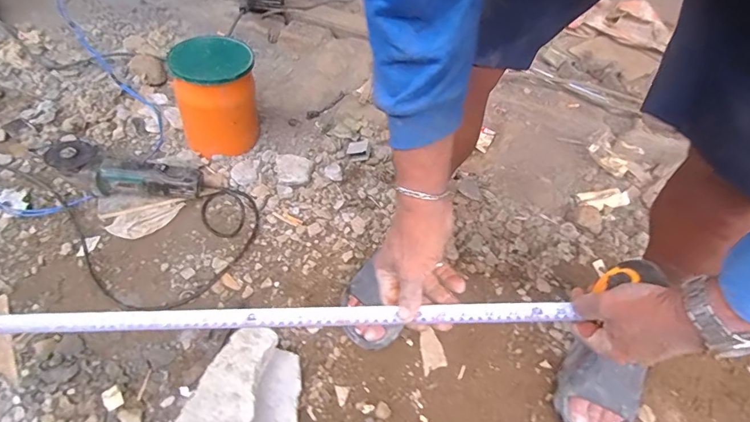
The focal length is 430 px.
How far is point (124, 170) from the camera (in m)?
0.81
